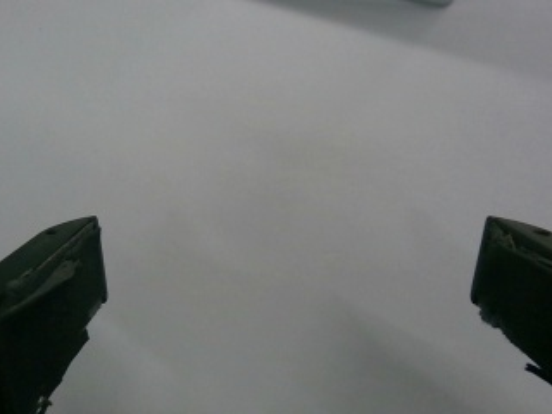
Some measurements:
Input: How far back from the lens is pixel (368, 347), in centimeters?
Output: 13.0
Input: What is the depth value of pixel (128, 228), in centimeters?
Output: 16.1
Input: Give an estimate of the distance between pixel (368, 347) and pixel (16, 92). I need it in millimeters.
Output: 240
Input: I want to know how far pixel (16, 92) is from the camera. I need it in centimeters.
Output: 21.7
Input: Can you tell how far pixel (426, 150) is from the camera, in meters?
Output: 0.174
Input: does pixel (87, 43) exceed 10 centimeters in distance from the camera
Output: yes
